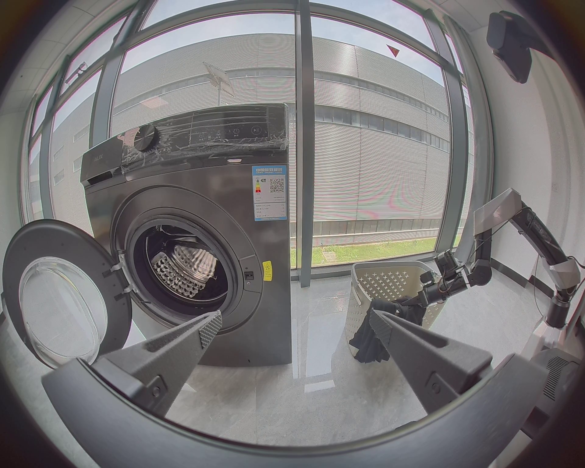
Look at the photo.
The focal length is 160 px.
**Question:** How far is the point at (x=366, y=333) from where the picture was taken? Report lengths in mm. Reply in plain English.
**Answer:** Looking through the camera, the point at (x=366, y=333) is about 411 millimeters away.

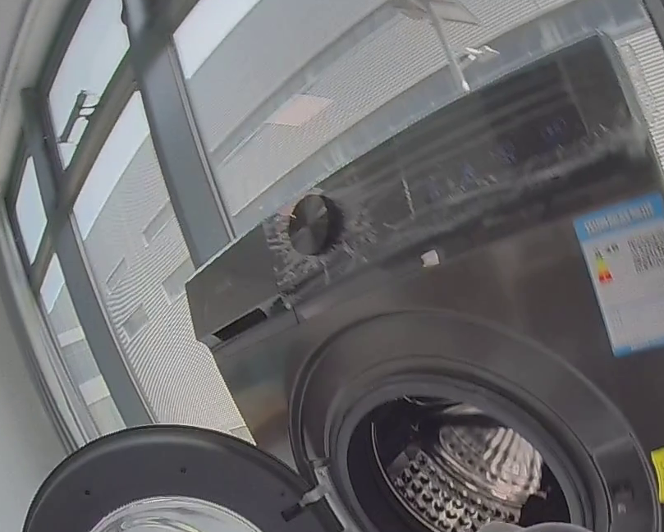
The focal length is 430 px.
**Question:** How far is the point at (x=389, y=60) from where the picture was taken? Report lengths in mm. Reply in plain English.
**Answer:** Looking through the camera, the point at (x=389, y=60) is about 1104 millimeters away.

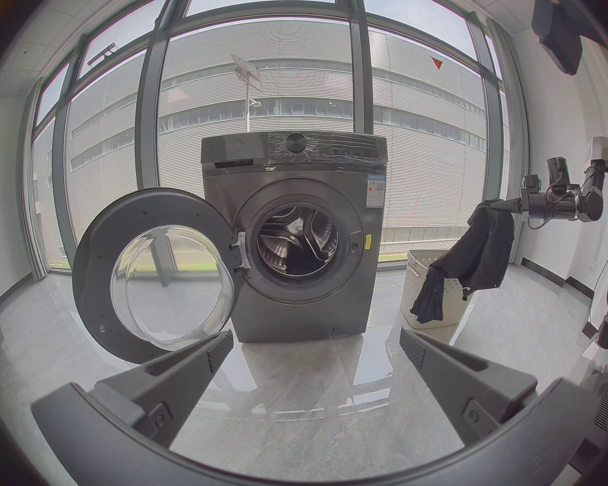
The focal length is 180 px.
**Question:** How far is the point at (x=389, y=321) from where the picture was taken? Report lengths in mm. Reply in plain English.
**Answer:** Looking through the camera, the point at (x=389, y=321) is about 838 millimeters away.

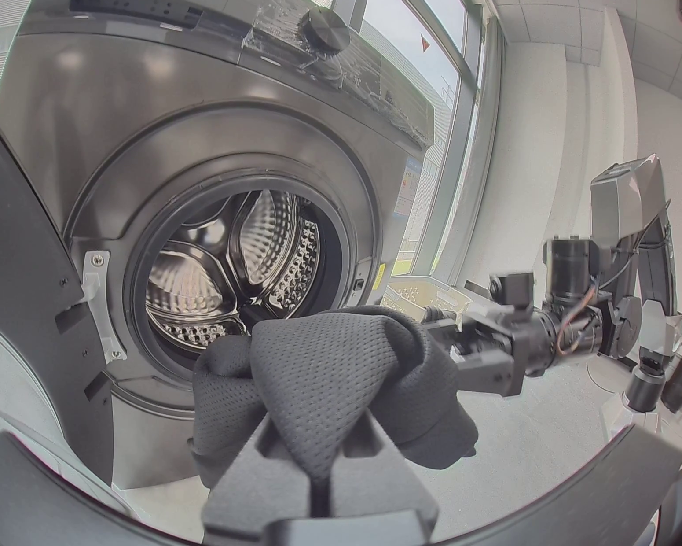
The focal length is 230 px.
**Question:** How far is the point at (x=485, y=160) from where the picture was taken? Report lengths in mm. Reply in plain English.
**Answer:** Looking through the camera, the point at (x=485, y=160) is about 1872 millimeters away.

